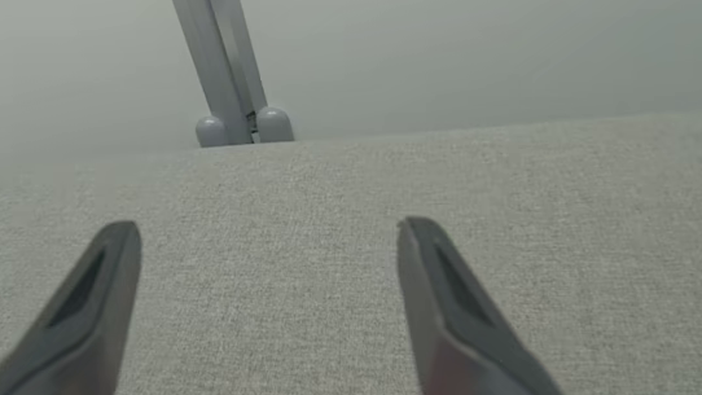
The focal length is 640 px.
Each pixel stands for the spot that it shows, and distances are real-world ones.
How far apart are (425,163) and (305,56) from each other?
332mm

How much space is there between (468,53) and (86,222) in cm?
41.8

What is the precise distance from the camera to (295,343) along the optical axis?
0.898 ft

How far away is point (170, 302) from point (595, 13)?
0.484 m

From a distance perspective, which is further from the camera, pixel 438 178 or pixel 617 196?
pixel 438 178

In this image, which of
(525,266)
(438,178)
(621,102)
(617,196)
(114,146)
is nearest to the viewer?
(525,266)

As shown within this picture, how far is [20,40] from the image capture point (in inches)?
27.44

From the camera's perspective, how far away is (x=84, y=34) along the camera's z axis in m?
0.681

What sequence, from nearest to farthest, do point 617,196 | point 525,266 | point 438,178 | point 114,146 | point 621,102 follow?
point 525,266 < point 617,196 < point 438,178 < point 621,102 < point 114,146

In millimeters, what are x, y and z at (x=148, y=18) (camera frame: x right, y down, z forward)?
(-218, -193, 662)

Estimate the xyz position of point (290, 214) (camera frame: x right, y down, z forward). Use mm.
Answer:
(-34, 9, 351)

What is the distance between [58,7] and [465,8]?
1.410ft

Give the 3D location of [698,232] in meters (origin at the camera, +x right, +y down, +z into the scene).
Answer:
(0.153, 0.015, 0.307)

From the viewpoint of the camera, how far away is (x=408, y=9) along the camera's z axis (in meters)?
0.628

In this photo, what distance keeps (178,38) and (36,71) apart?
19.5 cm

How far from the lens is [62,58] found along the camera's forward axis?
704mm

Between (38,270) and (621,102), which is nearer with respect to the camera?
(38,270)

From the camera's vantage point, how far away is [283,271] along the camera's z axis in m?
0.312

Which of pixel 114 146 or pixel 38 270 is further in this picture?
pixel 114 146

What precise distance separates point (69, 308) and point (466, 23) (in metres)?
0.596

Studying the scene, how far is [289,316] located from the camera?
287mm

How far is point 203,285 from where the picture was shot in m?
0.310

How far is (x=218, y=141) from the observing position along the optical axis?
74.9cm
